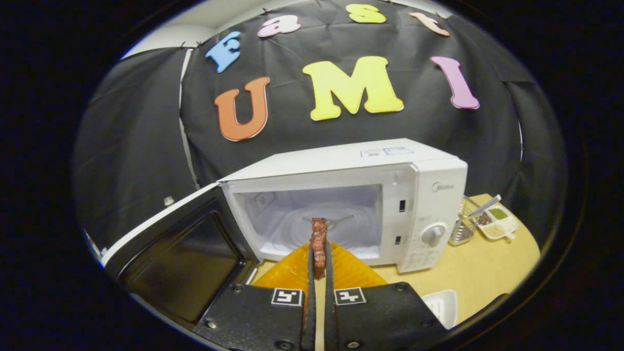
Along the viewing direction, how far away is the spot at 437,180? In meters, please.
Approximately 0.168m.
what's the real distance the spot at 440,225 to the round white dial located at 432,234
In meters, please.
Approximately 0.018m.
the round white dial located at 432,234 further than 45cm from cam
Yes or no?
No.
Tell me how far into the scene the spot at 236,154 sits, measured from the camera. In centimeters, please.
Approximately 70.2cm.
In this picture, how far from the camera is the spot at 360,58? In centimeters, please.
Approximately 49.1cm.
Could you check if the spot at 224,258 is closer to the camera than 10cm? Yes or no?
No.
